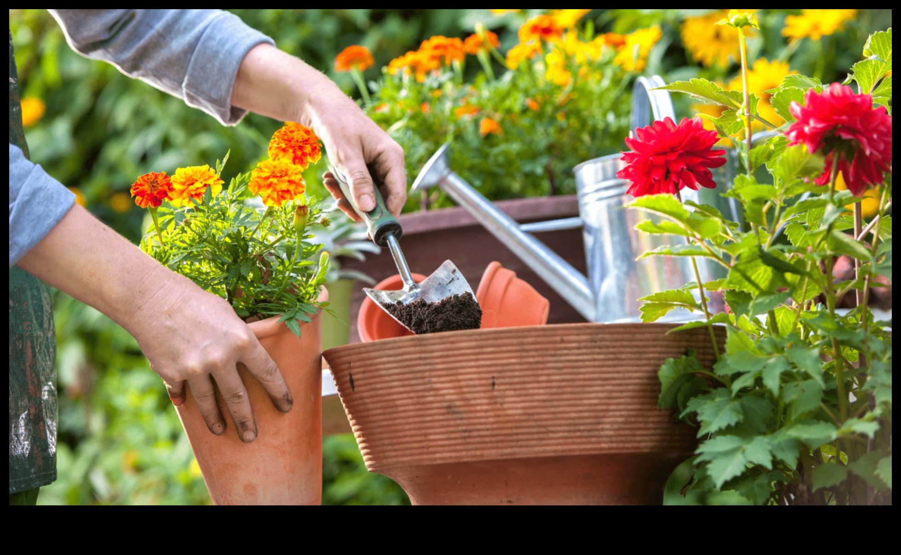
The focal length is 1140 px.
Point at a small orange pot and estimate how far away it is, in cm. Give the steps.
Position in the image: (277, 430)
Edges: (242, 504), (322, 289)
Size in pixels = √((322 - 242)² + (504 - 289)²) = 229 px
True size ≈ 19.5 cm
Distance = focal length · true size / size in pixels = 1140 · 19.5 / 229 = 97.1 cm
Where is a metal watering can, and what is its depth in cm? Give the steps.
Position in the image: (597, 227)
Edges: (411, 189), (738, 219)
Size in pixels = √((738 - 411)² + (219 - 189)²) = 328 px
True size ≈ 37.4 cm
Distance = focal length · true size / size in pixels = 1140 · 37.4 / 328 = 130.0 cm
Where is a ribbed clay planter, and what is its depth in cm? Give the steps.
Position in the image: (518, 413)
Edges: (345, 410), (694, 429)
Size in pixels = √((694 - 345)² + (429 - 410)²) = 350 px
True size ≈ 26.4 cm
Distance = focal length · true size / size in pixels = 1140 · 26.4 / 350 = 86.0 cm
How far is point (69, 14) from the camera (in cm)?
116.2
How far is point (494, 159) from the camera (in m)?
1.62
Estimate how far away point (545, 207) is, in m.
1.42
